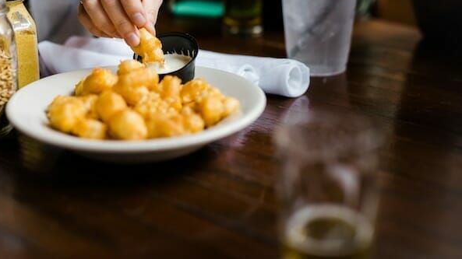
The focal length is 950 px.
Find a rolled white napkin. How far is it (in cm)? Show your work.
Position in the image: (234, 64)
Opposite edges: (38, 47), (309, 75)
Apparent size = sqrt((309 - 38)^2 + (75 - 47)^2) = 272 px
Physical size: about 27.6 cm
Depth = focal length * physical size / apparent size = 950 * 27.6 / 272 = 96.4 cm
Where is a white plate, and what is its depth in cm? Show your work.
Position in the image: (129, 151)
Opposite edges: (8, 118), (262, 111)
Apparent size = sqrt((262 - 8)^2 + (118 - 111)^2) = 254 px
Physical size: about 20.7 cm
Depth = focal length * physical size / apparent size = 950 * 20.7 / 254 = 77.4 cm
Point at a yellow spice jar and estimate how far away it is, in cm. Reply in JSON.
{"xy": [22, 33], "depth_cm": 89.3}
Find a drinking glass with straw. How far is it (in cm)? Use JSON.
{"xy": [321, 5], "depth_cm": 100.2}
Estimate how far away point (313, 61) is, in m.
1.01
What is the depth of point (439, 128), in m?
0.85
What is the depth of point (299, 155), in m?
0.63
